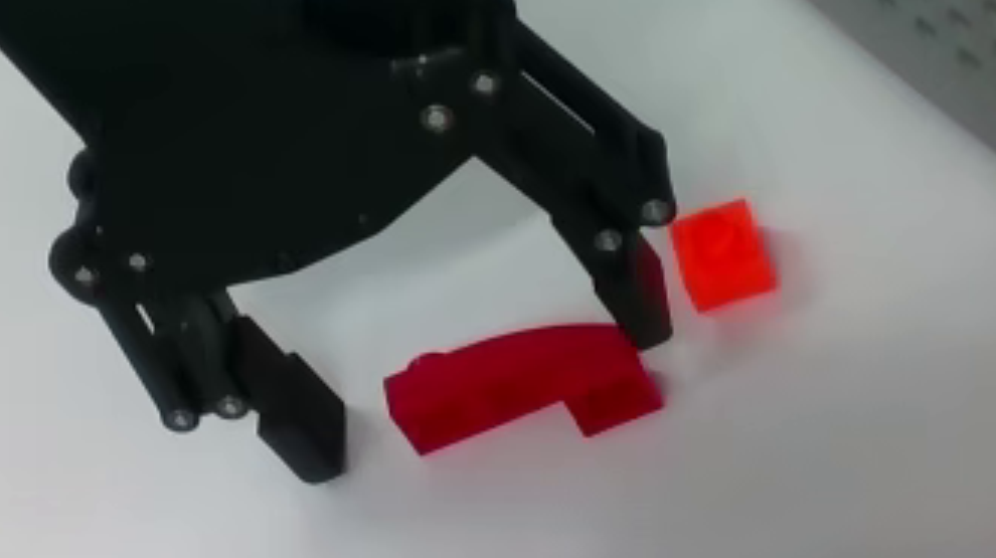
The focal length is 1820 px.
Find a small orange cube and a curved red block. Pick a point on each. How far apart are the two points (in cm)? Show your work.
Small orange cube: pixel (725, 257), depth ≈ 33.3 cm
Curved red block: pixel (523, 384), depth ≈ 32.7 cm
Gap in the image plane ≈ 4.3 cm
Depth gap = 33.3 − 32.7 = 0.6 cm
Distance = √(gap in the image plane² + depth gap²) = √(4.3² + 0.6²) = 4.3 cm
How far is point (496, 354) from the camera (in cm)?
33.1
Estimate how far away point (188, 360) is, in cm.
30.9
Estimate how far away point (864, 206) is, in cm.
33.7
